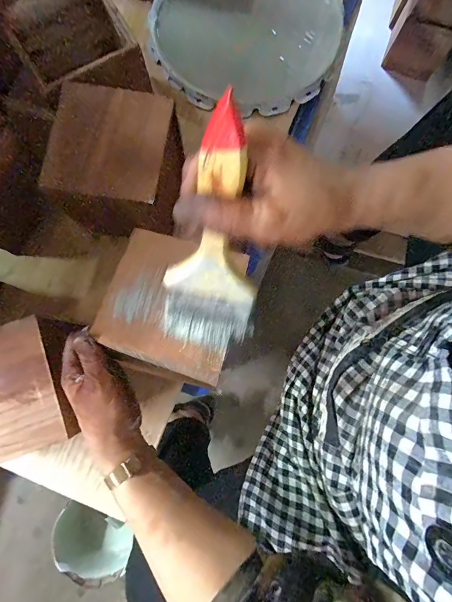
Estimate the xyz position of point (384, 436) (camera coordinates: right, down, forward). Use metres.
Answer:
(0.108, 0.093, 0.220)

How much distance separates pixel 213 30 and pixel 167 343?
0.516 meters

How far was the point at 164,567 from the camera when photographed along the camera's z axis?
0.869 ft

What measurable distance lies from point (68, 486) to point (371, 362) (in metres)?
0.408

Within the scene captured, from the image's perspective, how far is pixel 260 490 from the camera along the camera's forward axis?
0.395 metres

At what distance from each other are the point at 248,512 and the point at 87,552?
1.700 ft

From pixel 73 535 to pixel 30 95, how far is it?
813 millimetres

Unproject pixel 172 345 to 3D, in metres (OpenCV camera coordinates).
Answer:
(-0.049, 0.041, 0.294)

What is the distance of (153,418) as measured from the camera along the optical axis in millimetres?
434

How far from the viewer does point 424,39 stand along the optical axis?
729mm

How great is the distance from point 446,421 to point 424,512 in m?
0.051

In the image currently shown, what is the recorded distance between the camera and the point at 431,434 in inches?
7.49

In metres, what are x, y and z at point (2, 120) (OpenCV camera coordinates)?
(-0.242, -0.196, 0.350)

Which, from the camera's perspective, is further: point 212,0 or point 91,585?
point 91,585

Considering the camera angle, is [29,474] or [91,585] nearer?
[29,474]

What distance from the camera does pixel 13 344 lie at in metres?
0.312

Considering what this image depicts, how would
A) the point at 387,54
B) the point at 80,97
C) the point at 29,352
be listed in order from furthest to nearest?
the point at 387,54 → the point at 80,97 → the point at 29,352

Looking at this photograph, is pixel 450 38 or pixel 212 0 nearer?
pixel 212 0

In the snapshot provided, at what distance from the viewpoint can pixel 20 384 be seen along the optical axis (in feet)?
1.012

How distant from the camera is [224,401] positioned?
2.809 ft

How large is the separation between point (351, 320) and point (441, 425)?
0.727 ft

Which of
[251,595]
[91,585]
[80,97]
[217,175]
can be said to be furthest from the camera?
[91,585]

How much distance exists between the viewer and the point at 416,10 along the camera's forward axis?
2.291 feet
